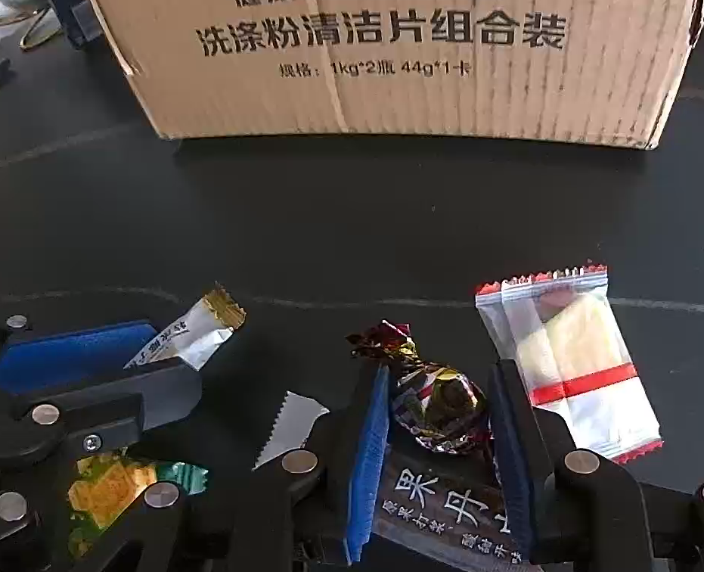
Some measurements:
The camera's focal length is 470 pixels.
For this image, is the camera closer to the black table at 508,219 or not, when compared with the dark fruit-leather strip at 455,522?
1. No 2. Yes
1.
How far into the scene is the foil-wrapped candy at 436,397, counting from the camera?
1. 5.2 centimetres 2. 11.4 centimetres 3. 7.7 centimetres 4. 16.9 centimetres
2.
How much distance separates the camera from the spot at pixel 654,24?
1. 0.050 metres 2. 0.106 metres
2.
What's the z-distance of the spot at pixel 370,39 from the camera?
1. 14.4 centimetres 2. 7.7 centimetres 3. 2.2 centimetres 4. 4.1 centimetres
1.
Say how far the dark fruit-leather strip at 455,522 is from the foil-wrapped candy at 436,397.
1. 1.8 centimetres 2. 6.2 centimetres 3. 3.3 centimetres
3.
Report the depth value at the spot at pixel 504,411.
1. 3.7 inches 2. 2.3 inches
1.
